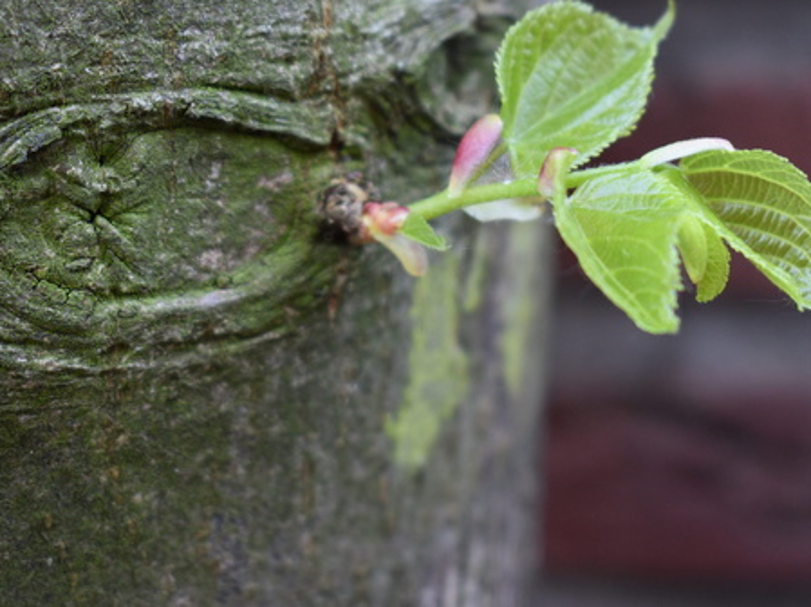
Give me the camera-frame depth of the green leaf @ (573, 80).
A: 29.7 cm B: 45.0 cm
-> A
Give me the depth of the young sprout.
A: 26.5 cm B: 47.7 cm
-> A
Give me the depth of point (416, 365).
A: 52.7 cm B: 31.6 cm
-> B
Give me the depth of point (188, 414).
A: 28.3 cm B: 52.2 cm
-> A
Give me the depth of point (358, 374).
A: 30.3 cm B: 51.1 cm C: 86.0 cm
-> A
